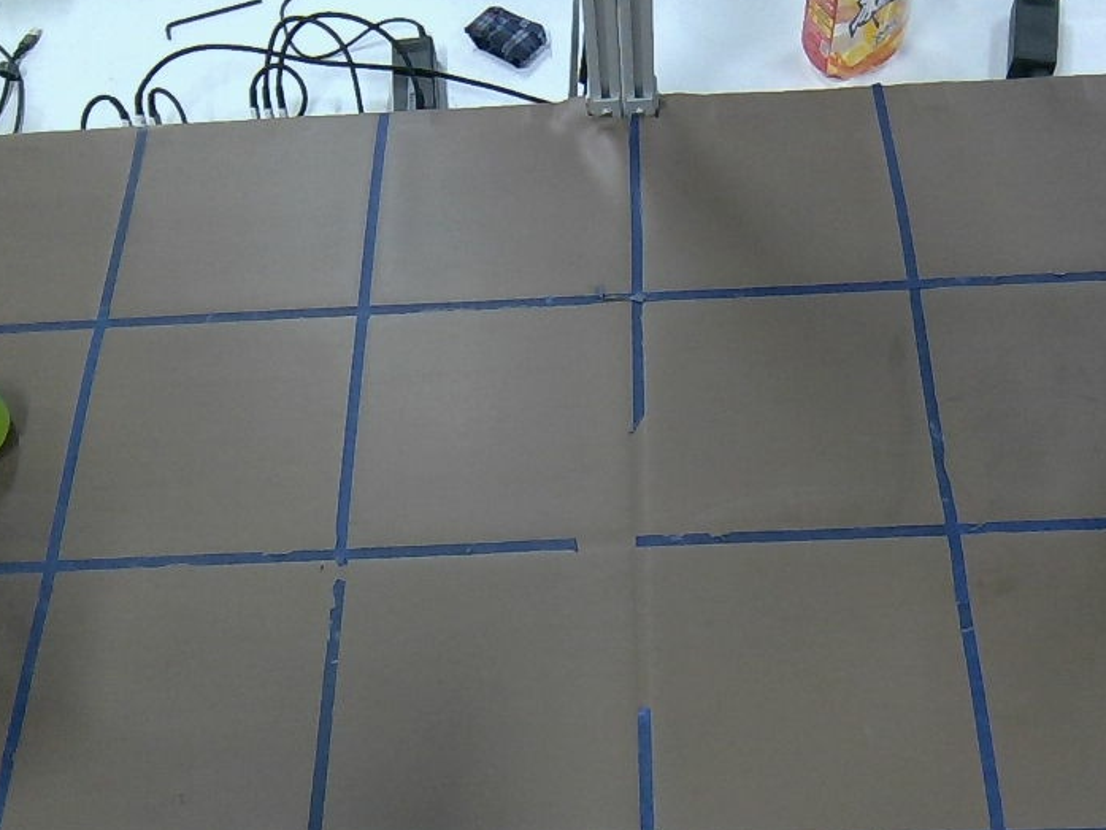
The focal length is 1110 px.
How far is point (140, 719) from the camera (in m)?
0.843
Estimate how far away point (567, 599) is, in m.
0.866
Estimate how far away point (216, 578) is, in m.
0.896
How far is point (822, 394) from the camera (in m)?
0.935
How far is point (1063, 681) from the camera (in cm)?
82.3
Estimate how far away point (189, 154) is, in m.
1.084
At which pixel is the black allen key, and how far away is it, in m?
(240, 7), 1.285 m
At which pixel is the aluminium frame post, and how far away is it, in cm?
(619, 24), 97.5 cm
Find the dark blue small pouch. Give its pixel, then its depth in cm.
(513, 40), 120.6 cm
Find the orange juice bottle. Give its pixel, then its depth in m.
(844, 32), 1.161 m
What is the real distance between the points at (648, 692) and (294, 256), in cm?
53.7
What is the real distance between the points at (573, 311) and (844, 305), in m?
0.238
